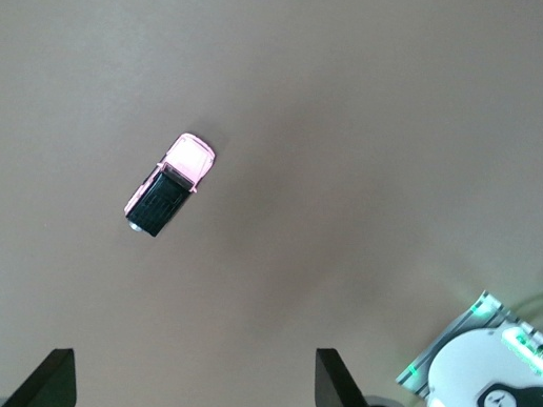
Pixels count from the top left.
fingertips → the jeep - 32.0 centimetres.
